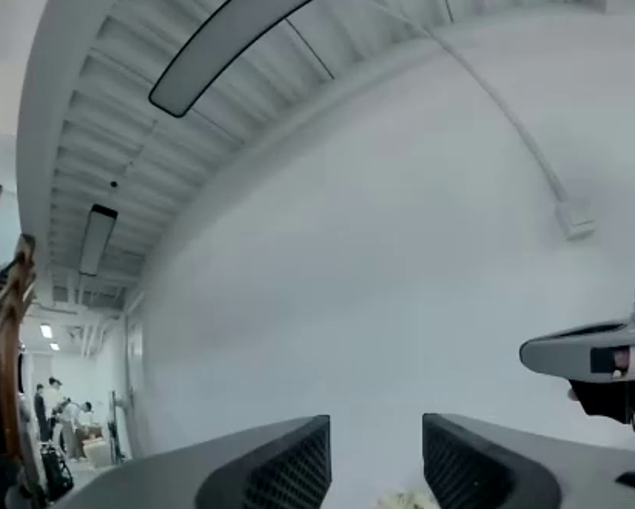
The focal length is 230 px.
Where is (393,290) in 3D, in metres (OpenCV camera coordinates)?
(0.217, 0.101, 0.635)

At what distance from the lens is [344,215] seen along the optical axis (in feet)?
2.77

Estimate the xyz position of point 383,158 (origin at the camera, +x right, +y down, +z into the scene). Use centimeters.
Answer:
(22.3, -35.8, 81.8)

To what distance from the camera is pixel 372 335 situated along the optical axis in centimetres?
63.4

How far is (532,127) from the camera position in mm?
503

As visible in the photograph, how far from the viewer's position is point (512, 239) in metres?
0.47

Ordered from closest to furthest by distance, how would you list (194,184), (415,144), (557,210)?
1. (557,210)
2. (415,144)
3. (194,184)

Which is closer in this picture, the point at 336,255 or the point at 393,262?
the point at 393,262

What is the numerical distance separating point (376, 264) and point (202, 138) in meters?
1.51

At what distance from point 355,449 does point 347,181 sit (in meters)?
0.93

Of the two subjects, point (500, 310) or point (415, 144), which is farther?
point (415, 144)

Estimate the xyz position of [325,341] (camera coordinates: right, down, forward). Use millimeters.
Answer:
(21, 284, 731)

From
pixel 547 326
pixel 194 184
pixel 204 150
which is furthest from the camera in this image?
pixel 194 184

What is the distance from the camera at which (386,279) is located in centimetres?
66.2

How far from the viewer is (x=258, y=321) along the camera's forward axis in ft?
3.21

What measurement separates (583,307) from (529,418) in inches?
11.89

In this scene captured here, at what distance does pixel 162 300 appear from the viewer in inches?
75.29

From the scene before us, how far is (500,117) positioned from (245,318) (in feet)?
4.12

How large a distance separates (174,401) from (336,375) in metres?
1.49

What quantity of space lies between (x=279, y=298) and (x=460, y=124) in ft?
3.00

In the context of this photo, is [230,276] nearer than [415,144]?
No

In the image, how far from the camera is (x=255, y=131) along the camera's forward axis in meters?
1.54

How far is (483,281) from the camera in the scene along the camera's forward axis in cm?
48.5
